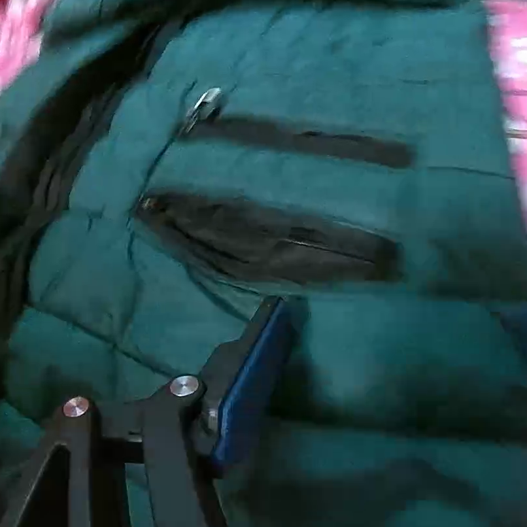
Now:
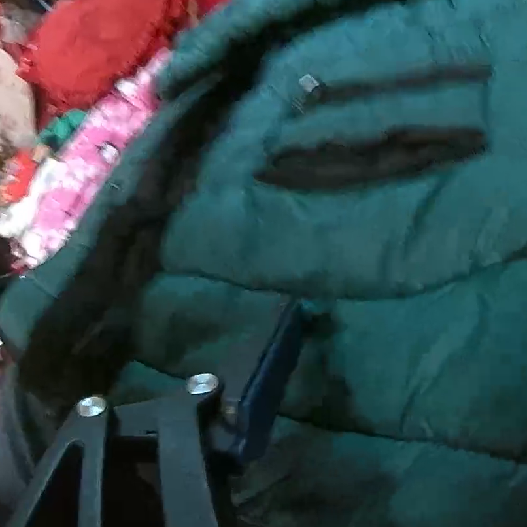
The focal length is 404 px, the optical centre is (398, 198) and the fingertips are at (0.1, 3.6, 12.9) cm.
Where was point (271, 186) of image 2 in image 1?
[154, 234]
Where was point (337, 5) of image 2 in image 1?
out of view
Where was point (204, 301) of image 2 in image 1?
[83, 361]
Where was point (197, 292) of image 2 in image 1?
[75, 346]
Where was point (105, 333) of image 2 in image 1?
out of view
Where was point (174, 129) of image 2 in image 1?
[47, 105]
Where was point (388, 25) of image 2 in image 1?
[304, 41]
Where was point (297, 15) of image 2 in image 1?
out of view
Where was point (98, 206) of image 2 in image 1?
out of view
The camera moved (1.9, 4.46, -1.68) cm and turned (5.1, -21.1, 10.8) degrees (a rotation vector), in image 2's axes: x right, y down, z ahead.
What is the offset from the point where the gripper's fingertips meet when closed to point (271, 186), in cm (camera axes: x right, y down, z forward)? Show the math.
In image 1: (154, 234)
Lens distortion: too large to triangulate
Depth ≈ 17.0 cm
Right of the camera ≈ -5.5 cm
Down from the camera ≈ -0.6 cm
Offset = (right, down, depth) - fingertips = (-5.5, -0.6, 17.0) - (0.1, 3.6, 12.9) = (-5.6, -4.2, 4.1) cm
Between the fingers? no
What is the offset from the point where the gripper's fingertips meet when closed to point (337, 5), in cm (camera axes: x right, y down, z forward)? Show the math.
In image 1: out of view, so can't triangulate
Depth ≈ 28.3 cm
Right of the camera ≈ -4.7 cm
Down from the camera ≈ -14.9 cm
Offset = (right, down, depth) - fingertips = (-4.7, -14.9, 28.3) - (0.1, 3.6, 12.9) = (-4.8, -18.5, 15.4) cm
Between the fingers? no
